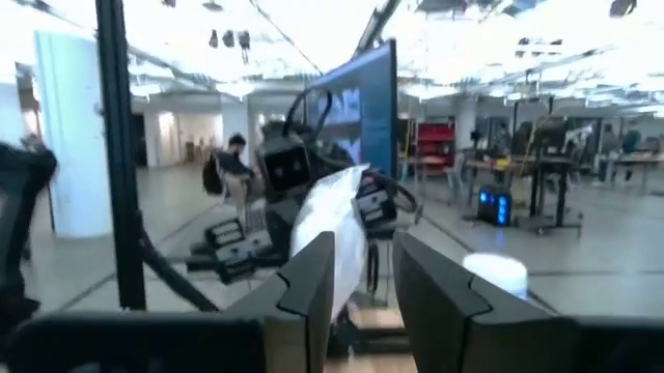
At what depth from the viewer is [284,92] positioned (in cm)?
485.5

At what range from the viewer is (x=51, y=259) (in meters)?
3.148

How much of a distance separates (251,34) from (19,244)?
454.6 centimetres

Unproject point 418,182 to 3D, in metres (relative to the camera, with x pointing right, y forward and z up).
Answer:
(1.418, 5.550, 0.091)

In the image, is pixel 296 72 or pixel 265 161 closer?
pixel 265 161

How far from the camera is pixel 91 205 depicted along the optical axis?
3.621 metres

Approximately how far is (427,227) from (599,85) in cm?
347.3

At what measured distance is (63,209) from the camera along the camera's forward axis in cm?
358.5

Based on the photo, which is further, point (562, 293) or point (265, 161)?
point (562, 293)

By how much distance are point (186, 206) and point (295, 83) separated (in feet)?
7.565

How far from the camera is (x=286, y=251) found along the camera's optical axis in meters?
0.299

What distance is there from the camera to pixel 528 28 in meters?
4.265

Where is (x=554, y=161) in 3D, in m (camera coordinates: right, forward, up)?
(2.686, 4.044, 0.330)

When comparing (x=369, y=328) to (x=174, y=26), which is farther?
(x=174, y=26)

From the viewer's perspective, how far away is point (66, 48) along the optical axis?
11.092 feet

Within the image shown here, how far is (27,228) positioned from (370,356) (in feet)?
2.298

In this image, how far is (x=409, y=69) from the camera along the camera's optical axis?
4876mm
